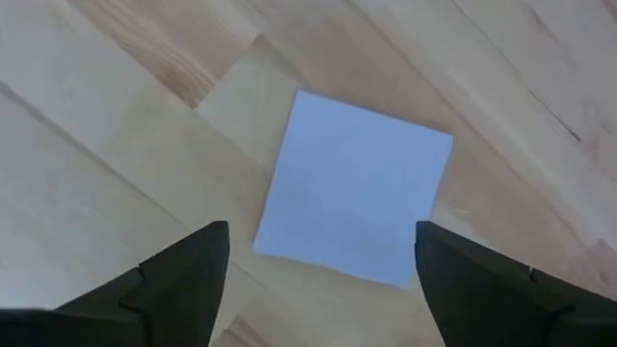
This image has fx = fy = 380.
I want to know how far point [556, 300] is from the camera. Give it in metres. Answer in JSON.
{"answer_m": 0.065}
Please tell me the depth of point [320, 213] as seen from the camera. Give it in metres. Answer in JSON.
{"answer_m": 0.174}
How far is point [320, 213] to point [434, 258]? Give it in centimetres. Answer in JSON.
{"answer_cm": 8.2}
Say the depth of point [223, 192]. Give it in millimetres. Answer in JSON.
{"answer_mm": 169}
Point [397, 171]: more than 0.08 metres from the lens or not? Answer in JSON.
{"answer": true}
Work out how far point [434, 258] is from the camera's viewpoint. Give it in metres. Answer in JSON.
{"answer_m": 0.096}
